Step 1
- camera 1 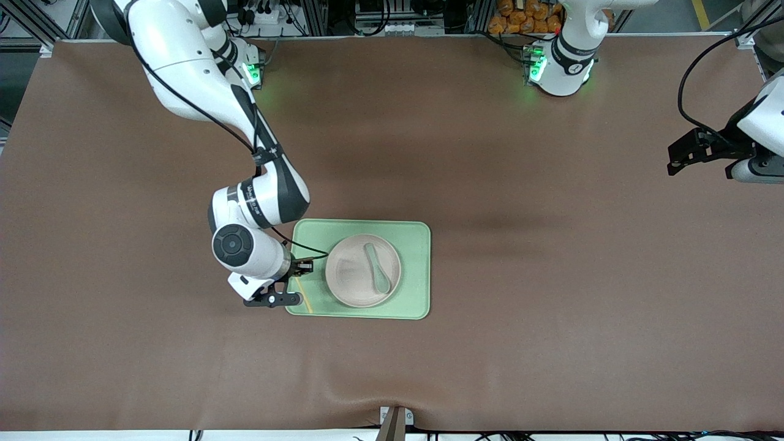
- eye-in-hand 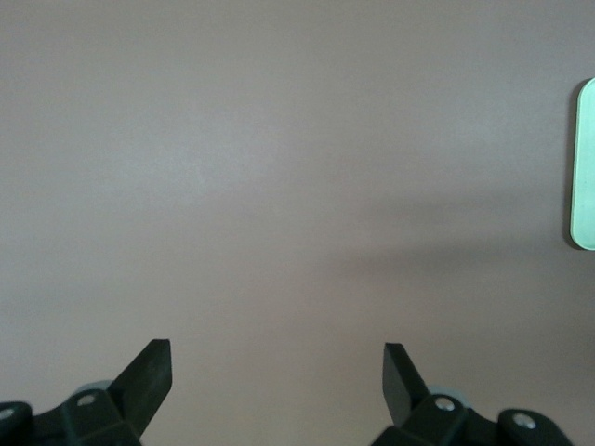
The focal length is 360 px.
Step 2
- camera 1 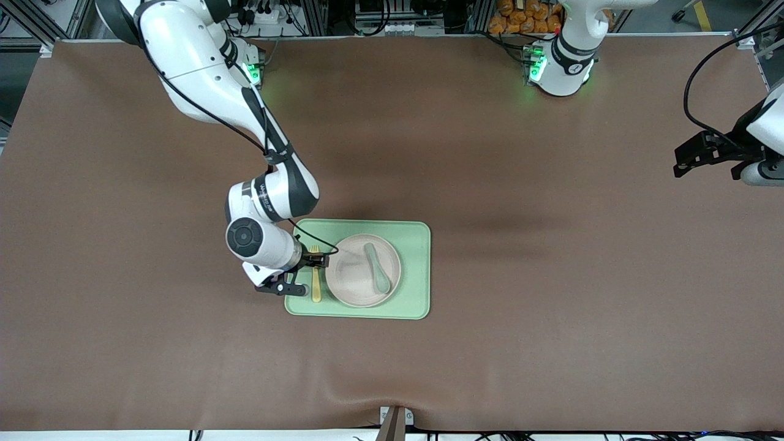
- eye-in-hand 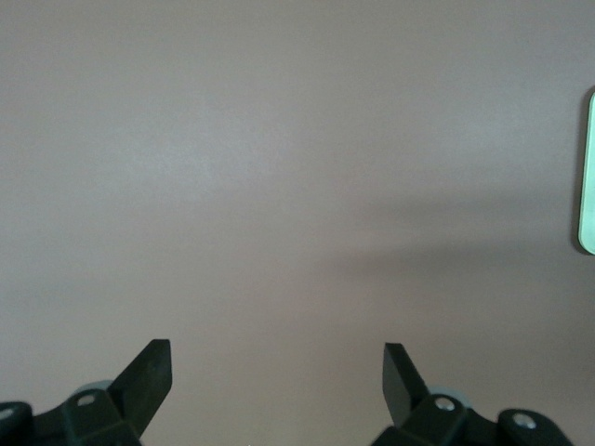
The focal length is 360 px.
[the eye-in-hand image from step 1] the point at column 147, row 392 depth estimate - 128 millimetres.
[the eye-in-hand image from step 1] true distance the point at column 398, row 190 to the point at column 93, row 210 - 505 millimetres.
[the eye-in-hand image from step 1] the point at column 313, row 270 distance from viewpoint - 599 millimetres.
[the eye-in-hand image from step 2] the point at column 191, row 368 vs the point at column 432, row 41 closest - The point at column 432, row 41.
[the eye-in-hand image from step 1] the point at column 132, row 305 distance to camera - 619 millimetres.
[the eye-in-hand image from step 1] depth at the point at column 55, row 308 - 625 millimetres.
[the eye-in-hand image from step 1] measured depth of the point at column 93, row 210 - 600 millimetres.
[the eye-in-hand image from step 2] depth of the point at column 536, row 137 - 553 millimetres.
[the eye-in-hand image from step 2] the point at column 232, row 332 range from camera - 616 millimetres.
